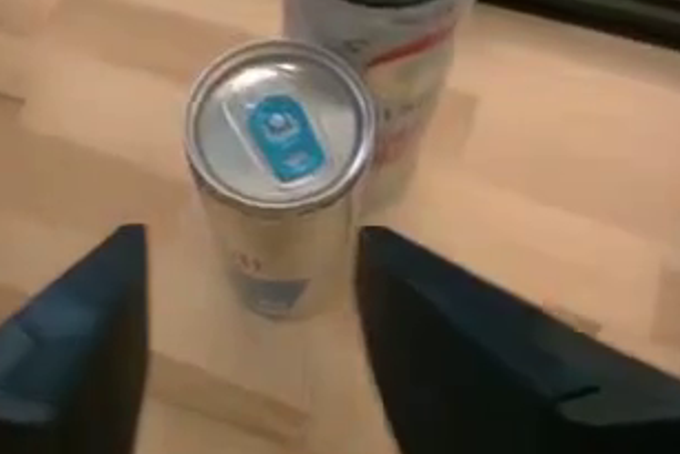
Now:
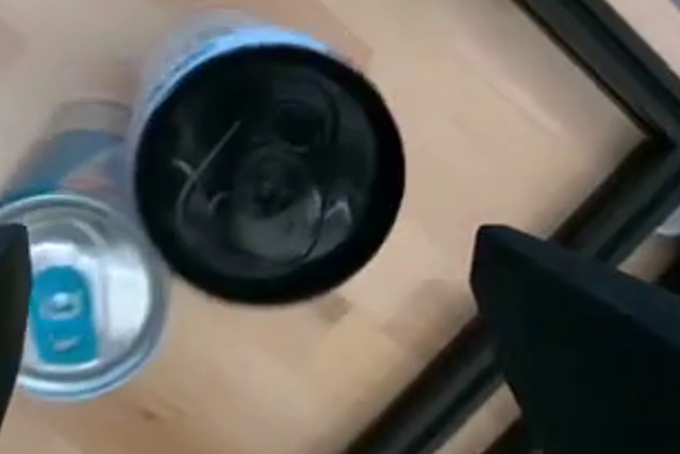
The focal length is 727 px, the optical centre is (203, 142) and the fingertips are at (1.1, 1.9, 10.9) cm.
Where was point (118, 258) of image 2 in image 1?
[314, 80]
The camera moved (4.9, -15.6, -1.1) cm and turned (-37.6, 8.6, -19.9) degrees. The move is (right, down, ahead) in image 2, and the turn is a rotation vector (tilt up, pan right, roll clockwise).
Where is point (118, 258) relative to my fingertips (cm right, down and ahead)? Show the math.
Same point in image 1: (314, 80)
Lens distortion: small
Without the rotation = (314, 80) rotated by (37.6, -8.6, 19.9) degrees = (340, -462)
Shift in y = -462 - 258 = -720 px
Pixels from centre = -462 - 142 = -604 px
Depth = (focal length * move down - pixels from centre * move ahead) / shift = (727 * (-15.6) - (-604) * (-1.1)) / (-720) = (-11341.2 - 664.4) / (-720) = -12005.6 / (-720) = 16.7 cm
Right of the camera = (x - centre x) * depth / focal length = (118 - 203) * 16.7 / 727 = -2.0 cm
Down from the camera = (y - centre y) * depth / focal length = (258 - 142) * 16.7 / 727 = 2.7 cm
From the fingertips = (right, down, depth) - fingertips = (-2.0, 2.7, 16.7) - (1.1, 1.9, 10.9) = (-3.1, 0.8, 5.8) cm
Between the fingers? no
